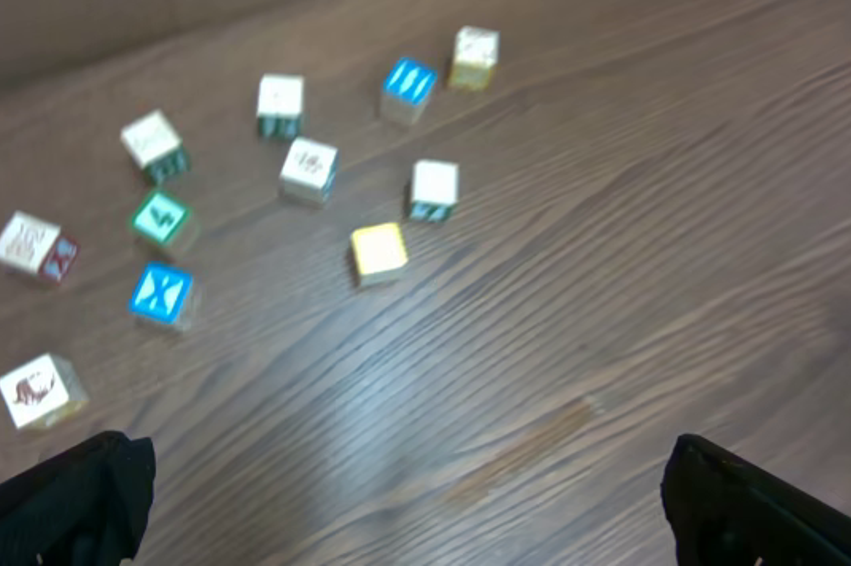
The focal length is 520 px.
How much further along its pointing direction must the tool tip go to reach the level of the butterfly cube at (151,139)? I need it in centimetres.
28 centimetres
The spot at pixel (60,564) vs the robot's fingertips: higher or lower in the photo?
lower
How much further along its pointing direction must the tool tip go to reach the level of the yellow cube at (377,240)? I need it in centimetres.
25 centimetres
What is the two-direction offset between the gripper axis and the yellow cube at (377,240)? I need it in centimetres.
left 1 centimetre; down 5 centimetres
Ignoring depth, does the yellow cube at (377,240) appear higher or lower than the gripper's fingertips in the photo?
higher
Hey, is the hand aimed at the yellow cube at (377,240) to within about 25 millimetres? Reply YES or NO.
NO
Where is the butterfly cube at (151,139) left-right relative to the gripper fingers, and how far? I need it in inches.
left 6 inches
